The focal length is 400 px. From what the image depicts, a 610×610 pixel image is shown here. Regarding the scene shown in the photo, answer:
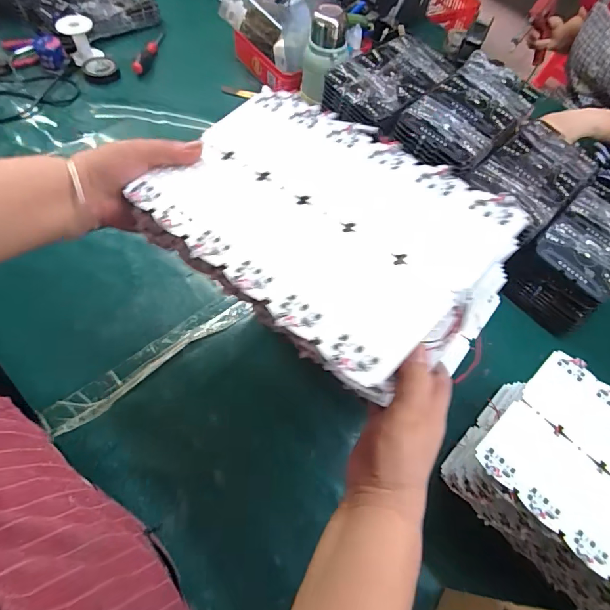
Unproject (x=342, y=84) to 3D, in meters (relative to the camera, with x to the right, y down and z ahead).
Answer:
(0.067, -0.382, 0.727)

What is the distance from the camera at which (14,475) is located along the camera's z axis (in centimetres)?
21.6

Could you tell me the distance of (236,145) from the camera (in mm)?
407

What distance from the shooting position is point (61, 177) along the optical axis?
1.253 ft

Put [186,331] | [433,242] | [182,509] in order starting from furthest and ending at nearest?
[186,331] > [182,509] > [433,242]

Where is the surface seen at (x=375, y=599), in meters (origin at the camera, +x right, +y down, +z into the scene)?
(0.043, 0.179, 0.232)

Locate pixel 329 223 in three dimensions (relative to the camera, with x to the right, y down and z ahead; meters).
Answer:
(0.021, -0.065, 0.330)

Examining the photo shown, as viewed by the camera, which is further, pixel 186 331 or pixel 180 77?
pixel 180 77

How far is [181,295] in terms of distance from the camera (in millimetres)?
636

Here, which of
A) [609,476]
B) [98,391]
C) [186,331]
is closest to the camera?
[609,476]

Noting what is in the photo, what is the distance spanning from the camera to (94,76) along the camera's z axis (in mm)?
900

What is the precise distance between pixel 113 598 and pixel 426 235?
29.2 cm

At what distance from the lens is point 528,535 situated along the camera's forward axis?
419mm

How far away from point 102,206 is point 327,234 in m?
0.228

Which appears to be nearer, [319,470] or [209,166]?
[209,166]

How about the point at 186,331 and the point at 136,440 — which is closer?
the point at 136,440

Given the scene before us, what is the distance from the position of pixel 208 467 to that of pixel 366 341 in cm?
34.7

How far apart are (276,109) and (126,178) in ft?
0.539

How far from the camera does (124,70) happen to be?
915mm

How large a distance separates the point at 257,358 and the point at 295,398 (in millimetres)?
84

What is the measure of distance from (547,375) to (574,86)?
0.988 metres

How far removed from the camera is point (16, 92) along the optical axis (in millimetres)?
874

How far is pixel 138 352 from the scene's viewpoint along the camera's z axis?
0.590 meters
